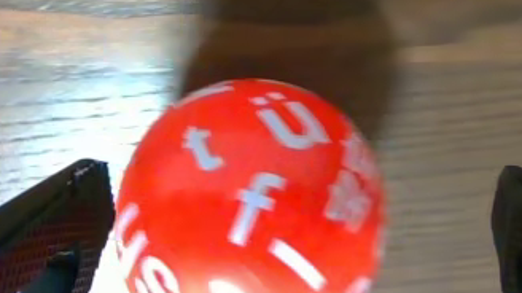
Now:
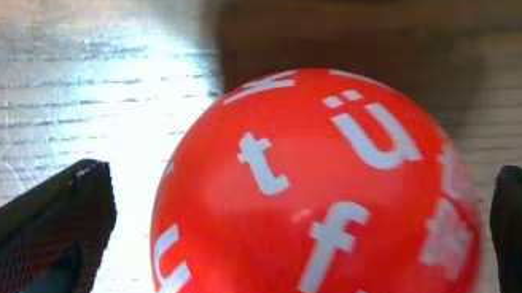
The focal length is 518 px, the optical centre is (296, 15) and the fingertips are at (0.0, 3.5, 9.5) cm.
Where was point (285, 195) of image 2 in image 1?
[220, 170]
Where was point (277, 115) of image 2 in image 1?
[215, 112]
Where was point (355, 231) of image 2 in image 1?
[274, 195]
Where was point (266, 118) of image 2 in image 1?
[207, 115]
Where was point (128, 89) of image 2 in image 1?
[93, 106]
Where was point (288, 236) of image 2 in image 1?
[221, 200]
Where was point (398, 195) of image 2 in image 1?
[309, 167]
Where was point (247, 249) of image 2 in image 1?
[189, 213]
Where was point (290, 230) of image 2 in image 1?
[222, 196]
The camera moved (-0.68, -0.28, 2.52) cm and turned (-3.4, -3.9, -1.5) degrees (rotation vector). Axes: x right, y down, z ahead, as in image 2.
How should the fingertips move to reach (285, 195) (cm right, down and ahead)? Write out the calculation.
In image 1: (220, 170)
Lens distortion: small
With the camera's turn undone = (220, 170) rotated by (3.4, 3.9, 1.5) degrees = (253, 134)
Parallax in y = 134 - 195 = -61 px
Pixels from centre = 134 - 15 = 119 px
Depth = (focal length * move down - pixels from centre * move ahead) / parallax = (518 * (-0.28) - 119 * 2.52) / (-61) = (-145.04 - 299.88) / (-61) = -444.92 / (-61) = 7.3 cm
Right of the camera = (x - centre x) * depth / focal length = (285 - 296) * 7.3 / 518 = -0.2 cm
Down from the camera = (y - centre y) * depth / focal length = (195 - 15) * 7.3 / 518 = 2.5 cm
From the fingertips = (right, down, depth) - fingertips = (-0.2, 2.5, 7.3) - (0.0, 3.5, 9.5) = (-0.2, -1.0, -2.2) cm
Between the fingers? maybe
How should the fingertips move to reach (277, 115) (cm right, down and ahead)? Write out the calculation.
In image 1: (215, 112)
Lens distortion: small
With the camera's turn undone = (215, 112) rotated by (3.4, 3.9, 1.5) degrees = (249, 78)
Parallax in y = 78 - 115 = -37 px
Pixels from centre = 78 - 15 = 63 px
Depth = (focal length * move down - pixels from centre * move ahead) / parallax = (518 * (-0.28) - 63 * 2.52) / (-37) = (-145.04 - 158.76) / (-37) = -303.8 / (-37) = 8.2 cm
Right of the camera = (x - centre x) * depth / focal length = (277 - 296) * 8.2 / 518 = -0.3 cm
Down from the camera = (y - centre y) * depth / focal length = (115 - 15) * 8.2 / 518 = 1.6 cm
From the fingertips = (right, down, depth) - fingertips = (-0.3, 1.6, 8.2) - (0.0, 3.5, 9.5) = (-0.3, -1.9, -1.3) cm
Between the fingers? no
